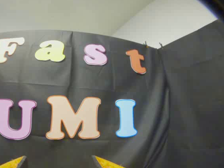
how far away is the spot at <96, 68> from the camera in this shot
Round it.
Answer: 101cm or so.
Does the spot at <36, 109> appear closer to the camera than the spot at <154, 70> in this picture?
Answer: Yes
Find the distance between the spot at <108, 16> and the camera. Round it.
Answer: Roughly 209cm.
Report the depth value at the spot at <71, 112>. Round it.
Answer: I'd estimate 79cm.
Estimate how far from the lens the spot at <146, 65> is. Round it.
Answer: Maybe 122cm.
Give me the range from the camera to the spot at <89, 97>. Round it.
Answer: The camera is 88cm from the spot at <89, 97>.
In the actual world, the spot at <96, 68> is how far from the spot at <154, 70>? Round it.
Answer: Straight line: 56cm.
